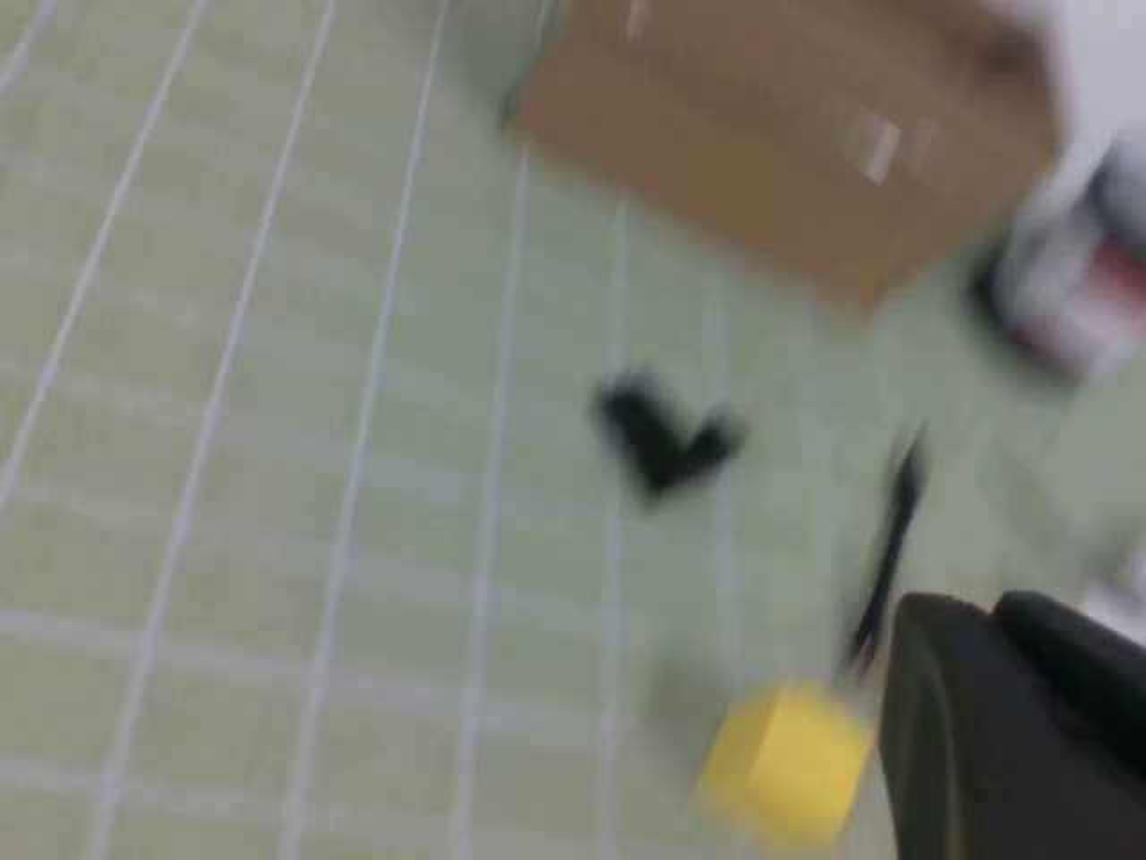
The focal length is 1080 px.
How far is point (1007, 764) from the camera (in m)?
0.075
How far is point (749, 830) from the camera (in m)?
0.363
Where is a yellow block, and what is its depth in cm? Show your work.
Location: (790, 751)
Endpoints: (720, 729), (853, 796)
Apparent size = √((853 − 720)² + (796 − 729)²) = 149 px
True size ≈ 4.7 cm
Depth = focal length × true size / apparent size = 1080 × 4.7 / 149 = 34.1 cm
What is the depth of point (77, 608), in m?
0.308
